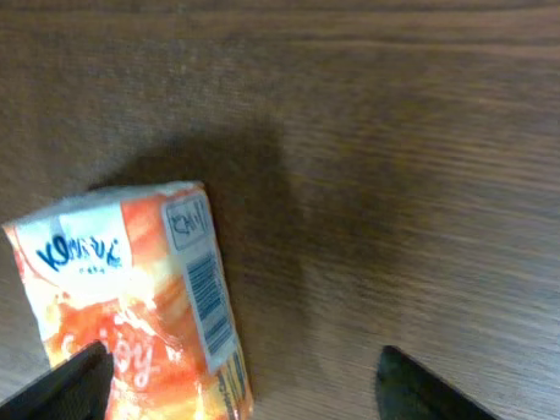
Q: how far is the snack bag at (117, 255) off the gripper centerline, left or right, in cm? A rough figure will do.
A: 3 cm left
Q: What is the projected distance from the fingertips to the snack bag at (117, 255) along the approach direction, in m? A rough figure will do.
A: approx. 0.01 m
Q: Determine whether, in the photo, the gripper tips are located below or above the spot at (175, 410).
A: above
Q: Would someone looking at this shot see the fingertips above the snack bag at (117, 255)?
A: no
